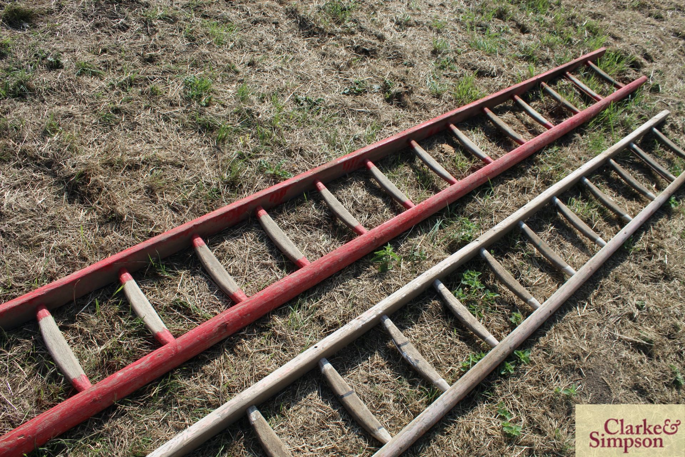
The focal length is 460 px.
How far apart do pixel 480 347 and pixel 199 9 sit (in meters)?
4.41

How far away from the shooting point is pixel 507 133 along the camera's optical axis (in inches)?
179

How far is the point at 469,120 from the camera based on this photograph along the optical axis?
476 centimetres

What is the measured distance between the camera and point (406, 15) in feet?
18.8

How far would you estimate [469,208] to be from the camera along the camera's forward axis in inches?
155

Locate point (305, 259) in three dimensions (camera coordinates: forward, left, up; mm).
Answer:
(3201, 259, -217)

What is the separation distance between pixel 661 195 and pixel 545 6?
3.53 m

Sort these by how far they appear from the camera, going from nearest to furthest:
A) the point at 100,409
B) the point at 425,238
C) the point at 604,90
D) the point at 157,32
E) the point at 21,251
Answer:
the point at 100,409, the point at 21,251, the point at 425,238, the point at 157,32, the point at 604,90

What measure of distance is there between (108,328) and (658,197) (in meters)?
4.69

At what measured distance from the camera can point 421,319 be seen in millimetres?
3252

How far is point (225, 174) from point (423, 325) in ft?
6.26

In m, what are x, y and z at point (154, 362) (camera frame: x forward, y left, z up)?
(2.56, 1.04, -0.75)

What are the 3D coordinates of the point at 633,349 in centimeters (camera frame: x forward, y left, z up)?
(335, -212, -88)

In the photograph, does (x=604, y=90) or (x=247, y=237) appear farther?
(x=604, y=90)

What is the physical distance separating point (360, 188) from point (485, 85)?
2261 millimetres

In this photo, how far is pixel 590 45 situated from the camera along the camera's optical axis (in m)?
5.96

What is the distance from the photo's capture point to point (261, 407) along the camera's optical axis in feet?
8.96

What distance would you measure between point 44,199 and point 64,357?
1.32 m

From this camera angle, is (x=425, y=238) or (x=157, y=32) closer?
(x=425, y=238)

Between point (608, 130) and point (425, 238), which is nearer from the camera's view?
point (425, 238)

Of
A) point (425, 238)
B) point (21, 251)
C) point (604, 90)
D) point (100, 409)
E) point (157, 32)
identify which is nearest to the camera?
point (100, 409)

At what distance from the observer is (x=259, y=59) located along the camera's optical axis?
4.65 m

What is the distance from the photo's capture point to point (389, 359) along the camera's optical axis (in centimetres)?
304
